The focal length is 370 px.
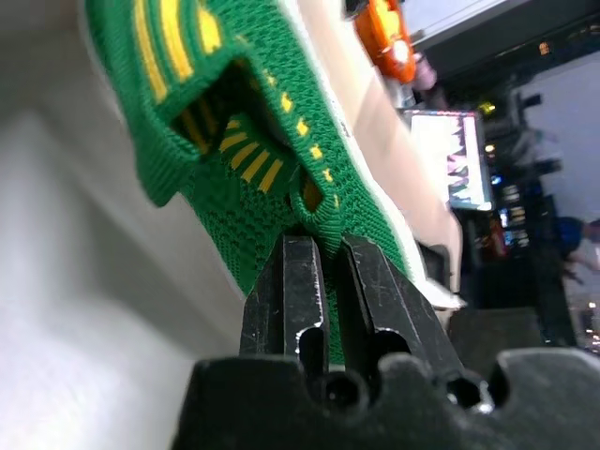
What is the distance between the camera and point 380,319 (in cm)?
6.8

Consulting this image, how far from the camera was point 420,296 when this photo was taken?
0.077 meters

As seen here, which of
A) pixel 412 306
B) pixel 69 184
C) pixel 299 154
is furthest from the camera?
pixel 69 184

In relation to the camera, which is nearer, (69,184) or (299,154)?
(299,154)

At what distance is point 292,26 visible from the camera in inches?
4.55

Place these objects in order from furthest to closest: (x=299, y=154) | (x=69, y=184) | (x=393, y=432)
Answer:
(x=69, y=184) > (x=299, y=154) > (x=393, y=432)

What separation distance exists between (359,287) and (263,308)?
0.020m

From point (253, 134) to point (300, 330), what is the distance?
0.249 ft

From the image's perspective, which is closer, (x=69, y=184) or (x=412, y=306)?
(x=412, y=306)

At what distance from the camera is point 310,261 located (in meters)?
0.078

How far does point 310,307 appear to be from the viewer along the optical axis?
67 millimetres

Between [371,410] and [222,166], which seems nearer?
[371,410]

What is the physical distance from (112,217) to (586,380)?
0.726 ft

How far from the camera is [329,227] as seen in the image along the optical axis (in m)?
0.092

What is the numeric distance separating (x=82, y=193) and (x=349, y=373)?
0.198m

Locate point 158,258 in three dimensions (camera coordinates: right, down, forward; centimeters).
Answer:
(-8.6, 2.1, 23.1)

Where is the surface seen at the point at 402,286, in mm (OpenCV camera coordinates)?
(23, 13, 78)

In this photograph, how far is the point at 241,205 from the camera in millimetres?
127

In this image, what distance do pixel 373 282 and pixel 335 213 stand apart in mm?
24

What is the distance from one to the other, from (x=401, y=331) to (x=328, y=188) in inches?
1.75

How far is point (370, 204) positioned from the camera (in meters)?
0.118

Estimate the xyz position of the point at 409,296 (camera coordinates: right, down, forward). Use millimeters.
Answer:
(23, 15, 76)

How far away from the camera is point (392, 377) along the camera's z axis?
6.0 cm
